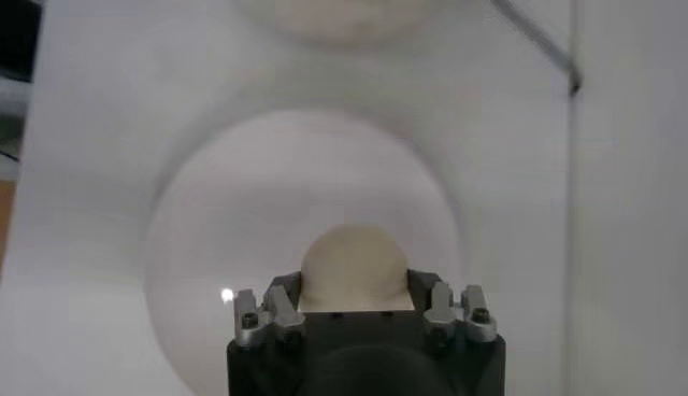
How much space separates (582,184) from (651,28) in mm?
171

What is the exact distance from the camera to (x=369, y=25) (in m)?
0.403

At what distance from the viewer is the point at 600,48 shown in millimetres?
410

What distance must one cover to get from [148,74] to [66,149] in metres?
0.109

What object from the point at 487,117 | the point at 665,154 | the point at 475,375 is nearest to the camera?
the point at 475,375

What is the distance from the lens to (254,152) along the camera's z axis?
14.14 inches

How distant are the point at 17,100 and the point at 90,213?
2.392ft

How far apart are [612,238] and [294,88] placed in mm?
387

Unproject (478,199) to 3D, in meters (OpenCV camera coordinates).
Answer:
(0.154, -0.006, 0.412)

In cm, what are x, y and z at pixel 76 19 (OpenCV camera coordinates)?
(-27.4, -18.7, 35.6)

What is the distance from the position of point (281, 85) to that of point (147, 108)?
139 millimetres

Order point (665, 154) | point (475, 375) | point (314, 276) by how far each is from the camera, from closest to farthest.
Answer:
1. point (475, 375)
2. point (314, 276)
3. point (665, 154)

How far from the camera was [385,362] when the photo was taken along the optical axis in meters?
0.134

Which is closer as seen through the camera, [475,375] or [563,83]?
[475,375]

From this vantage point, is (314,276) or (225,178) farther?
(225,178)

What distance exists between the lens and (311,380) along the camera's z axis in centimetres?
12.6

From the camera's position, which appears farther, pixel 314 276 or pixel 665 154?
pixel 665 154

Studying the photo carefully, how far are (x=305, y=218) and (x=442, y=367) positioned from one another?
0.841ft

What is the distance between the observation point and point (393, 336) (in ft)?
0.500

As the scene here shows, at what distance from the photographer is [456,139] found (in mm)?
413

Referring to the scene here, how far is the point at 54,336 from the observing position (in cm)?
33.3

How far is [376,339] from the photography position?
15.0 cm

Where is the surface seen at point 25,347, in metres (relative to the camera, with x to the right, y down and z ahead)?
(-0.300, 0.133, 0.328)
